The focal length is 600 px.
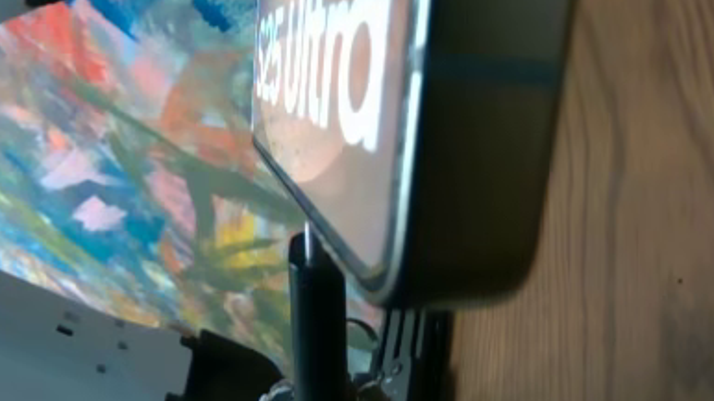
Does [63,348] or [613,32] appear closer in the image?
[63,348]

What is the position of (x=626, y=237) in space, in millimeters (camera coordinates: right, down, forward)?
(149, 21, 346)

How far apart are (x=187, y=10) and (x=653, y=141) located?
0.651 m

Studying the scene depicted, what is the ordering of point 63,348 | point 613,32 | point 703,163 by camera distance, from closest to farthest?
1. point 63,348
2. point 703,163
3. point 613,32

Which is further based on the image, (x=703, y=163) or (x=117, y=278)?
(x=117, y=278)

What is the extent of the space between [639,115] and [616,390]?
0.584ft

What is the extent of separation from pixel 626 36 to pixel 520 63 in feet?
1.505

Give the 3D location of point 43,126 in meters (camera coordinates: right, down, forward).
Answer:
(-0.581, -0.137, 1.065)

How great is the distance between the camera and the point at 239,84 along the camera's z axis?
35.62 inches

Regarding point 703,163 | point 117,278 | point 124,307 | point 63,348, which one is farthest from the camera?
point 124,307

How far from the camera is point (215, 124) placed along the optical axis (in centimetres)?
98.0

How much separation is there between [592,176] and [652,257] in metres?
0.087

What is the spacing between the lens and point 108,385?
0.289 meters

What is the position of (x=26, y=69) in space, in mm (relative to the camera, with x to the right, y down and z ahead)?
(-554, -221, 960)

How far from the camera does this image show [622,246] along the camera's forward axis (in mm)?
345

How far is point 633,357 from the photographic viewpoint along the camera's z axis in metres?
0.301

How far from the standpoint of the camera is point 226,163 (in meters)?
1.049

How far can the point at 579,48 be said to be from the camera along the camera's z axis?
49.2 centimetres

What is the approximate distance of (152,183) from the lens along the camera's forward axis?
3.705ft

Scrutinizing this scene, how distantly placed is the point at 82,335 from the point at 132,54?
27.48 inches

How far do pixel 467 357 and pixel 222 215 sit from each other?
0.826 m

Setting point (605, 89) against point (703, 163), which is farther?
point (605, 89)

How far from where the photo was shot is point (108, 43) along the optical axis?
2.909 ft
